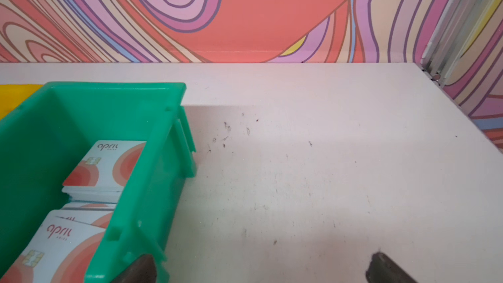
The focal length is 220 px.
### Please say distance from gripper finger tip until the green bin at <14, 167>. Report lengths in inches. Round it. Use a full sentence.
From the end effector fingertips to the green bin at <14, 167> it is 7 inches.

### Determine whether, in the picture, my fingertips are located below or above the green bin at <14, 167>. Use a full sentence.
The fingertips appear below the green bin at <14, 167> in the picture.

